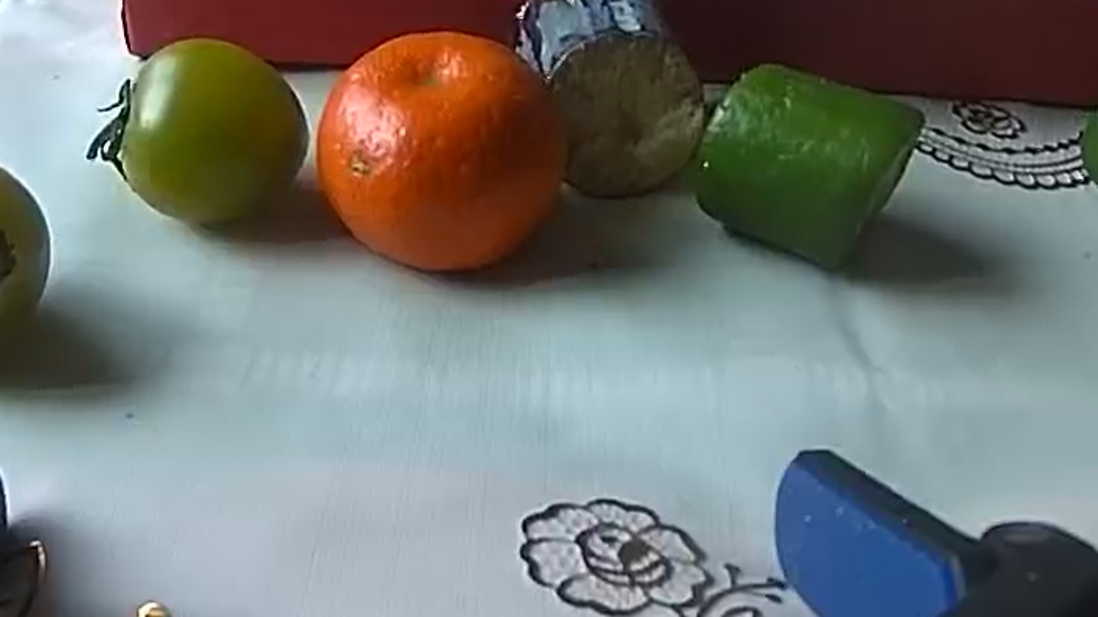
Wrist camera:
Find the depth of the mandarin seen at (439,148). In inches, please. About 7.7 inches
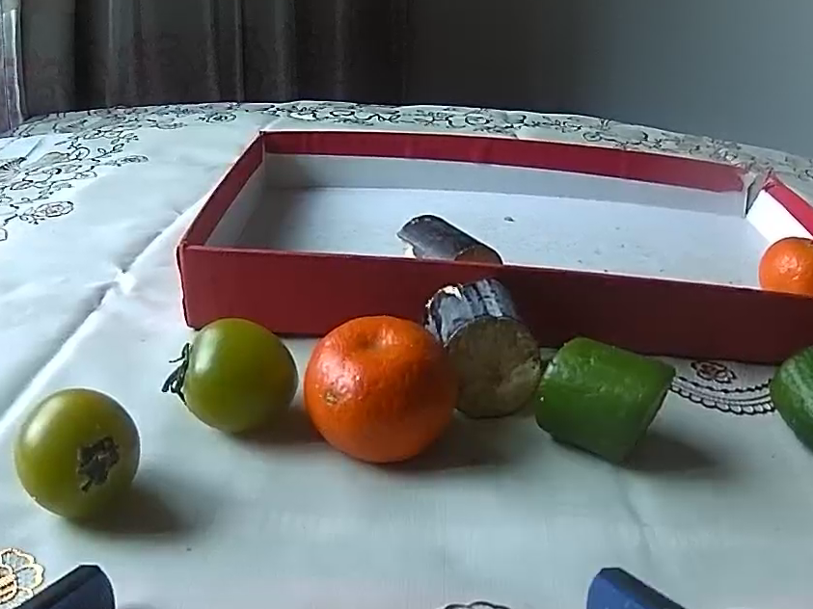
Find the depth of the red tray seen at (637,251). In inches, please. About 13.9 inches
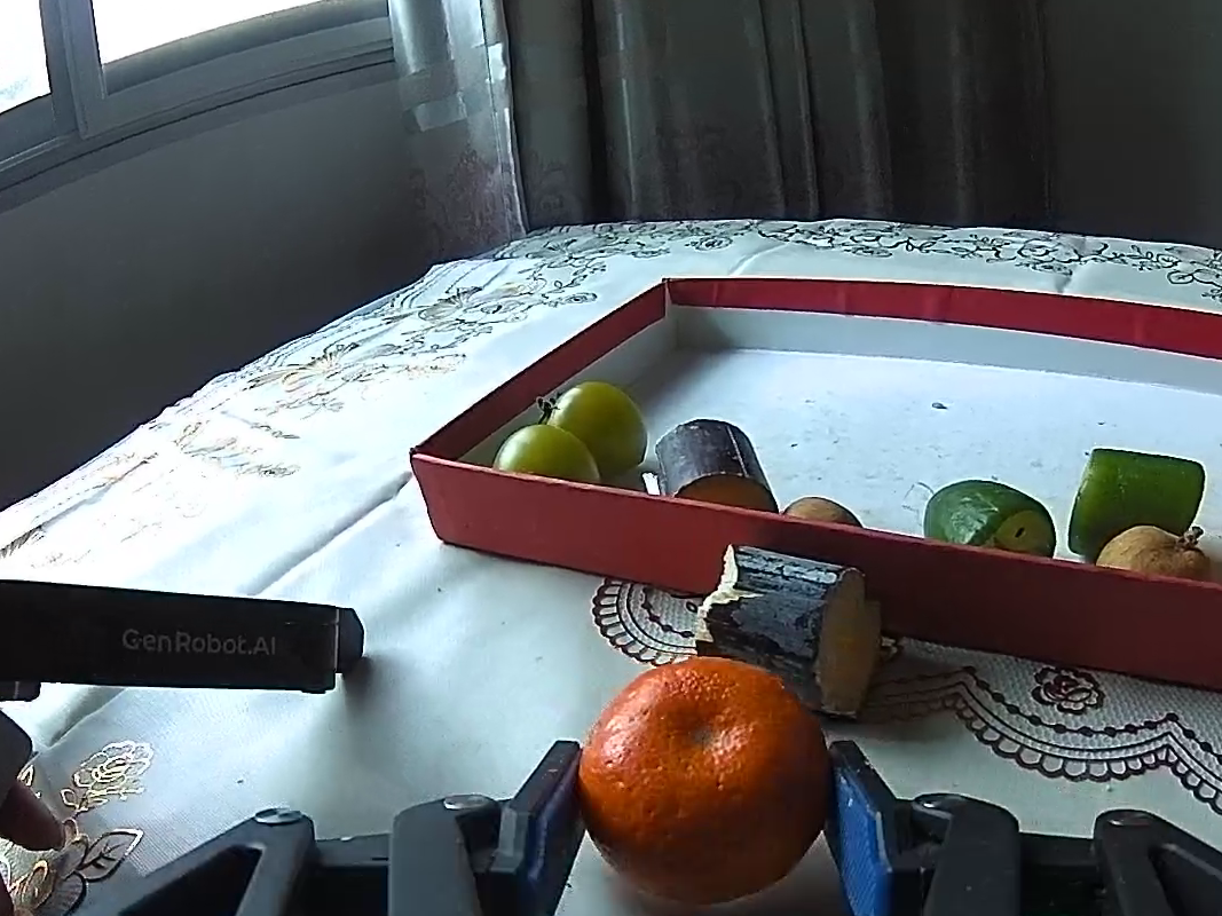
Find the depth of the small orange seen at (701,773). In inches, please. About 4.7 inches
